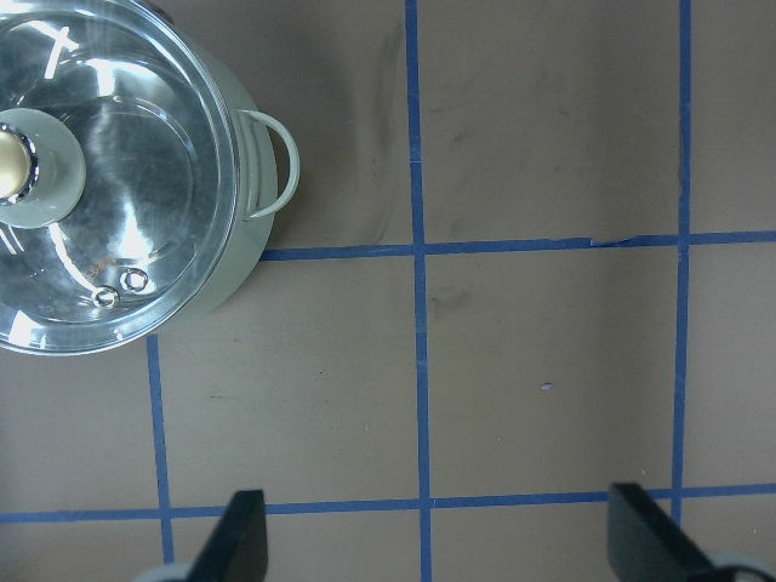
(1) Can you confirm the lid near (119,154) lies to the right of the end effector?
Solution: no
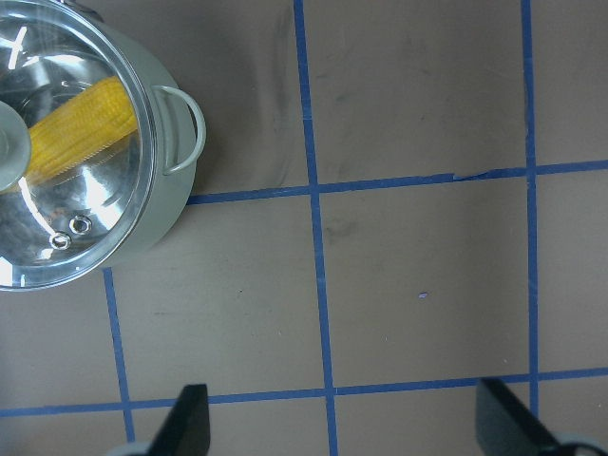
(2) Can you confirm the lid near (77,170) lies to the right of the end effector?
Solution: no
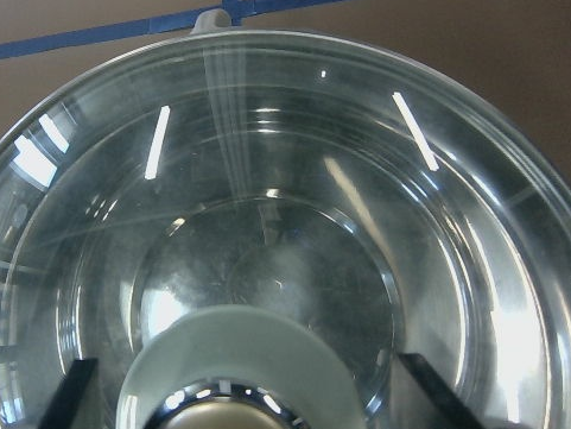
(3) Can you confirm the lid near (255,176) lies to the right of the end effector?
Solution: yes
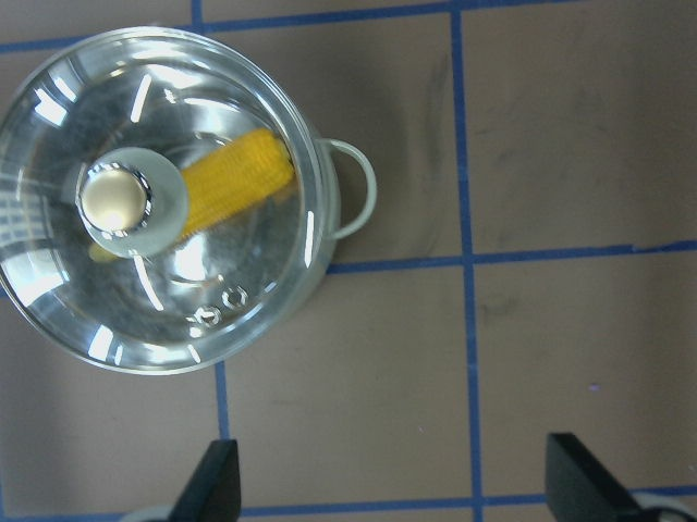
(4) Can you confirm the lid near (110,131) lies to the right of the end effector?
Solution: no
